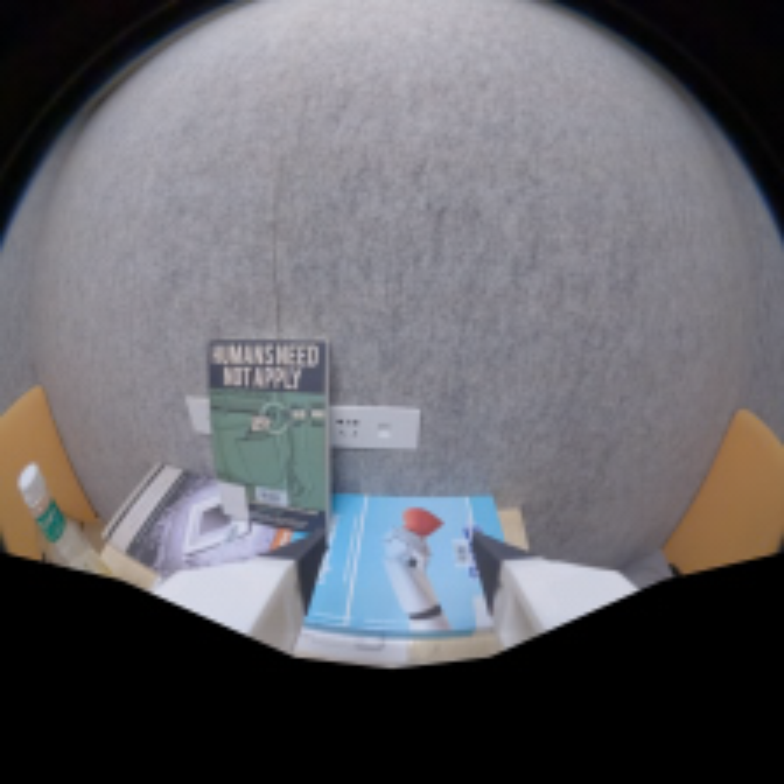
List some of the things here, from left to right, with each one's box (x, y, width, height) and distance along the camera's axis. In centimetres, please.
1. green book: [210, 340, 122, 192]; 29.0 cm
2. blue book: [304, 494, 200, 143]; 27.3 cm
3. white power outlet: [329, 406, 91, 42]; 33.1 cm

